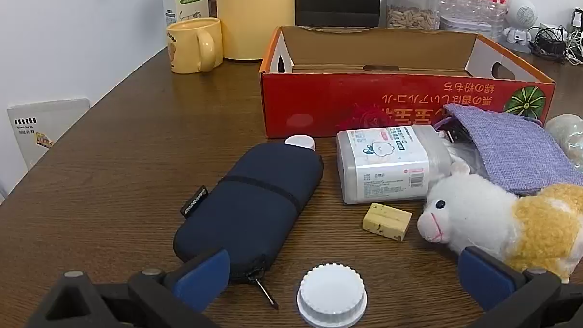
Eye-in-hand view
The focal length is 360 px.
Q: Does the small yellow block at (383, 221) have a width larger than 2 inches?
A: no
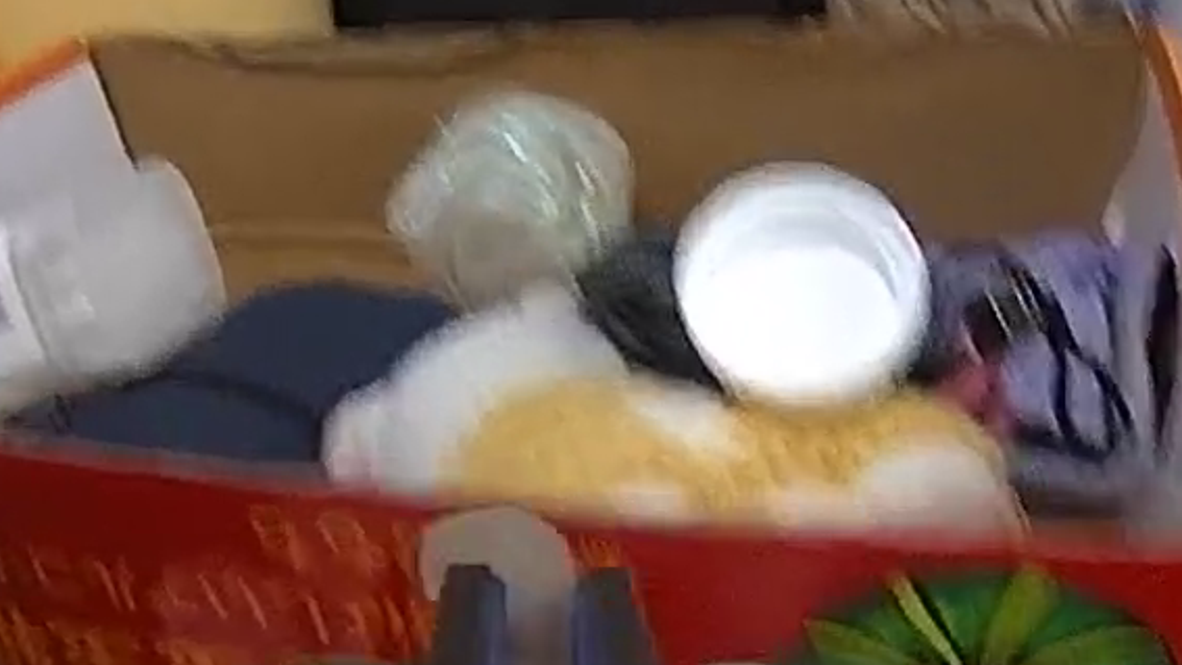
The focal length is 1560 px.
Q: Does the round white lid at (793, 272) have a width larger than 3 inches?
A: no
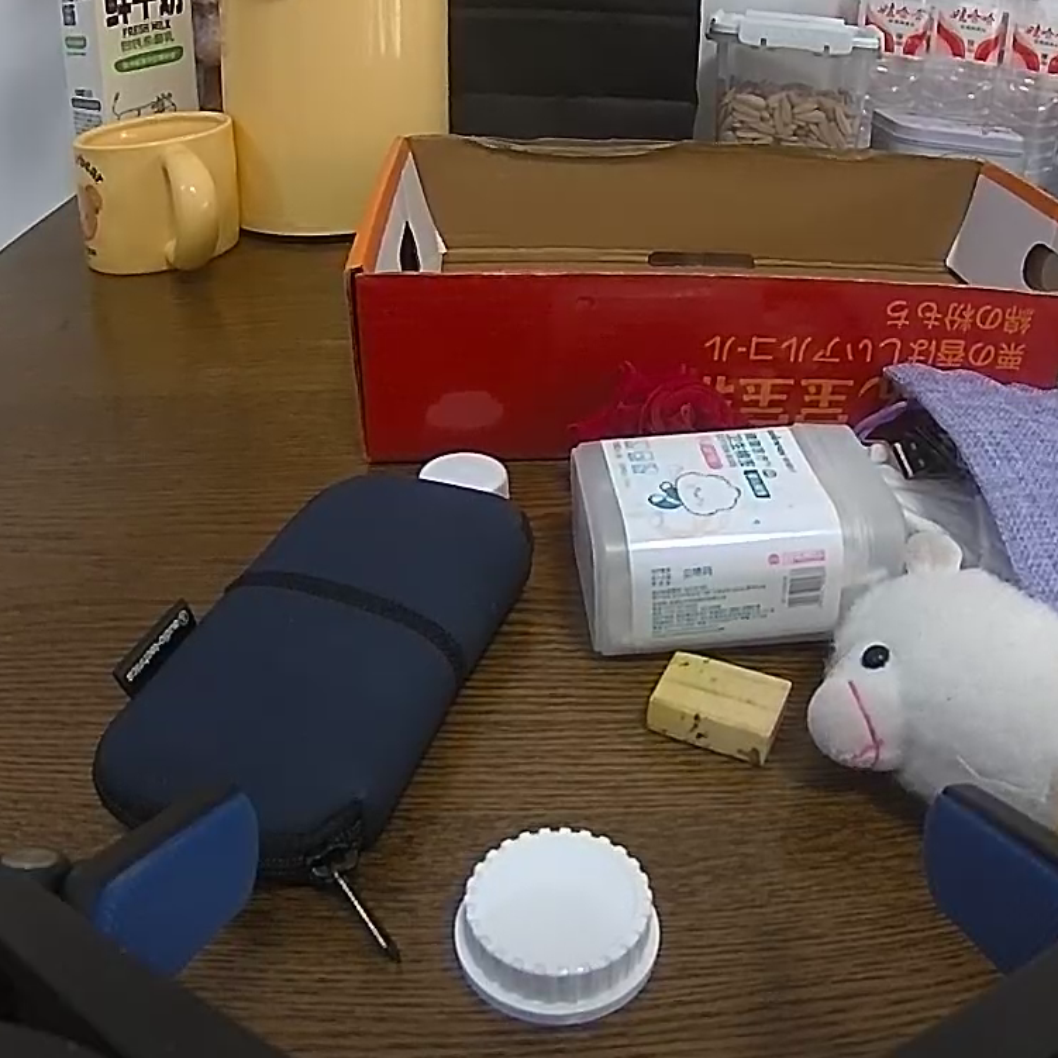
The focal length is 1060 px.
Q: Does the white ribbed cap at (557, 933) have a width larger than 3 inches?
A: no
